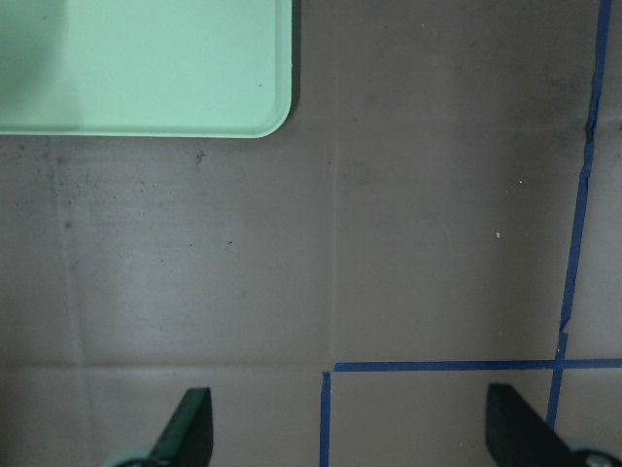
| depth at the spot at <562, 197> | 42.0 centimeters |
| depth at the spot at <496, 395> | 13.9 centimeters |
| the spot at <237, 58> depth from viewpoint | 38.4 centimeters |
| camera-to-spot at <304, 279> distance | 43.0 centimeters |
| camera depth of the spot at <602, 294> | 44.3 centimeters |
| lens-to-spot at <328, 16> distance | 37.9 centimeters |
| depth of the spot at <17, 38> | 37.2 centimeters |
